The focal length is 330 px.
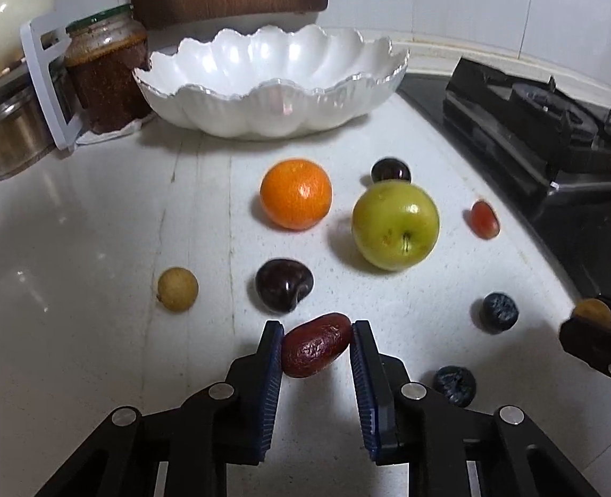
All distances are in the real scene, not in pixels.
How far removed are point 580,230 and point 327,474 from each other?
26.0 centimetres

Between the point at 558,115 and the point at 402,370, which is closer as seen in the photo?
the point at 402,370

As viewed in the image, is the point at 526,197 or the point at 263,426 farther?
the point at 526,197

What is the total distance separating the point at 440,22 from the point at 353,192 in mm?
431

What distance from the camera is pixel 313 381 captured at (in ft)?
0.47

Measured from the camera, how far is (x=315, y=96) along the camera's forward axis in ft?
0.71

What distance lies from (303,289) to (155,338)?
84 millimetres

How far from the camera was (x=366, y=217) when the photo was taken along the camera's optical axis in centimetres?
16.2

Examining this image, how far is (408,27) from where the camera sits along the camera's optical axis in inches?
16.71

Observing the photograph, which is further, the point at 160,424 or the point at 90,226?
the point at 90,226

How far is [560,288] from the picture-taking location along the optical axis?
6.67 inches

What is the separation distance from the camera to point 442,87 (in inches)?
15.58

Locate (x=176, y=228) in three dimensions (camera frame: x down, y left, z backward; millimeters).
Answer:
(-14, 89, -212)

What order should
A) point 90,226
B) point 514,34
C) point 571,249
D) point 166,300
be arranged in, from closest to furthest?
point 166,300 < point 571,249 < point 90,226 < point 514,34

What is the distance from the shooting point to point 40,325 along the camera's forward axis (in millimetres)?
156

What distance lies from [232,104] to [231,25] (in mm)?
284

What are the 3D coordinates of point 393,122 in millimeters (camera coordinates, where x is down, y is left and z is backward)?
(-132, -91, -314)

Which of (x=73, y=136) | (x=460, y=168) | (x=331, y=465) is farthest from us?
(x=73, y=136)

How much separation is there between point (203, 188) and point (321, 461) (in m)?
0.20

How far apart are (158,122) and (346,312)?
0.31m

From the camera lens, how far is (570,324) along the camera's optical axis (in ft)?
0.36

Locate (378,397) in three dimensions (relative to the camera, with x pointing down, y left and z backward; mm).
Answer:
(37, -18, -73)

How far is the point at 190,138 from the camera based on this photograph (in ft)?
0.98
